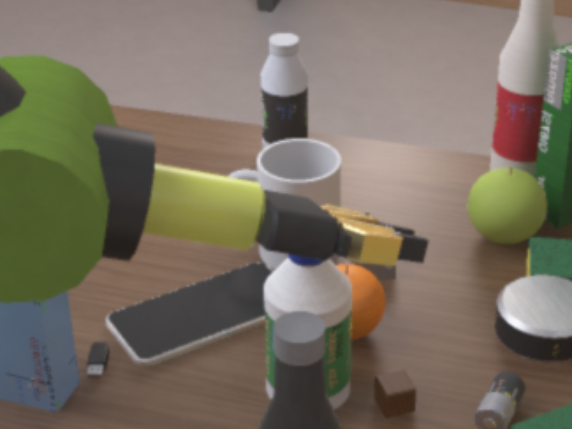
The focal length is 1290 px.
Which one is closer to the lens, the battery at 500,403 or point 557,99, in this image?
a. point 557,99 b. the battery at 500,403
b
Which one is closer to the lens, the phone at 192,315 or point 521,426, in this image?
a. the phone at 192,315 b. point 521,426
b
Which one is closer to the lens, point 88,290 or point 493,392, in this image?
a. point 88,290 b. point 493,392
b
From the camera, how far is the can at 546,319?
a. 106.6 centimetres b. 53.4 centimetres
a
What's the camera's distance to point 557,329?
a. 70.5 centimetres b. 105.4 centimetres
b
the camera and point 498,273 more than 200 centimetres apart?
a. No b. Yes
a
